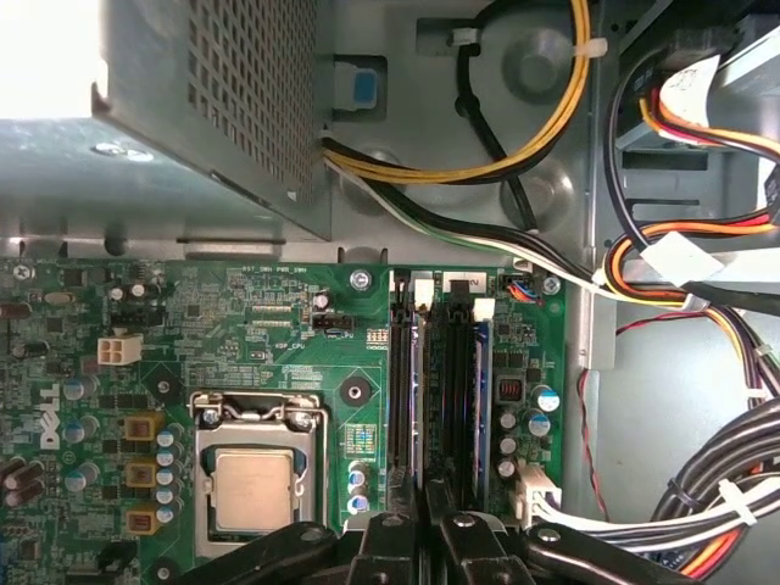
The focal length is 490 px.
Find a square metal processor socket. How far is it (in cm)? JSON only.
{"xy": [250, 489], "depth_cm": 18.3}
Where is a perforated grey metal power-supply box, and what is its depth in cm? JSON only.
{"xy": [209, 135], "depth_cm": 7.0}
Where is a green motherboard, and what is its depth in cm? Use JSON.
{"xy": [269, 322], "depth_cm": 18.7}
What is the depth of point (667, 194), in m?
0.187
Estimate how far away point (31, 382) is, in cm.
19.0
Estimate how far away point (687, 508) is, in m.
0.139
